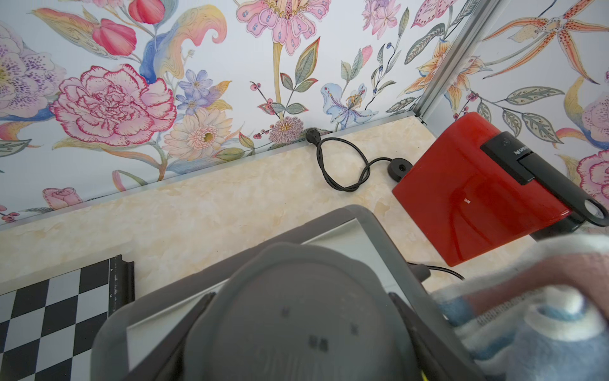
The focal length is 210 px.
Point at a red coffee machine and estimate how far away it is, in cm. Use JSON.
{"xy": [481, 193], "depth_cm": 33.4}
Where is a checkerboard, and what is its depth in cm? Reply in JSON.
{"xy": [54, 314], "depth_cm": 28.1}
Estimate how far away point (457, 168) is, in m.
0.354
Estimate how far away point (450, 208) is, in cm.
38.5
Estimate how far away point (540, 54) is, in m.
0.443
